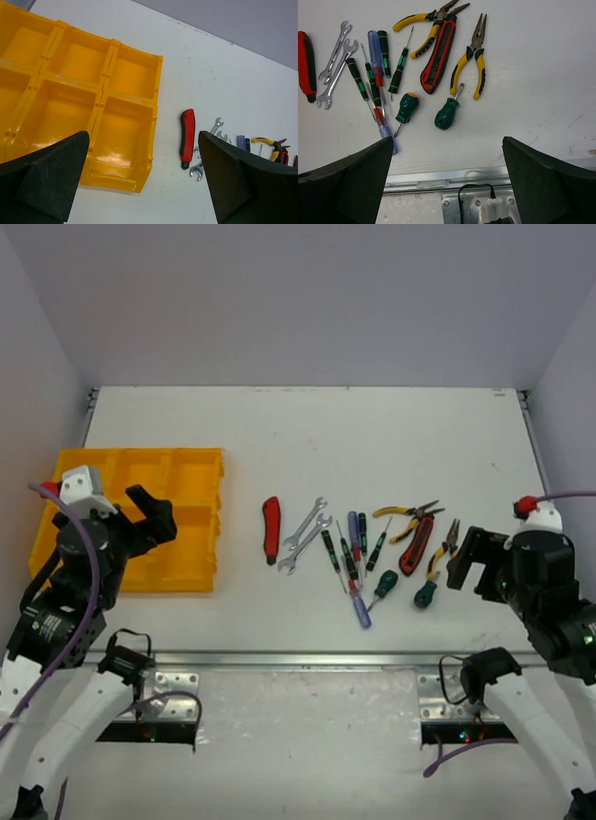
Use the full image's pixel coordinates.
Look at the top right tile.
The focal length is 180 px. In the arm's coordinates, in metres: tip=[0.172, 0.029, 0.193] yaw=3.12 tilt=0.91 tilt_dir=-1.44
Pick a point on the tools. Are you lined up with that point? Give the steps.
Tools: at (445, 115)
Going straight down, the gripper lands at: (469, 131)
Gap right in the picture ≈ -0.039 m
Gap up in the picture ≈ 0.028 m
Picture right, in the arm's axes = (cos(yaw), sin(yaw)) = (cos(3.12), sin(3.12)) = (-1.000, 0.022)
Picture up, in the arm's axes = (-sin(yaw), cos(yaw)) = (-0.022, -1.000)
Move = gap right × picture right + gap up × picture up = -0.039 × (-1.000, 0.022) + 0.028 × (-0.022, -1.000) = (0.038, -0.029) m
New position = tip + move = (0.172, 0.029) + (0.038, -0.029) = (0.210, 0.000) m
Distance to move = √(0.038² + (-0.029)²) = 0.048 m
Lined up (within 0.02 m)? 0.048 ≥ 0.02, so no
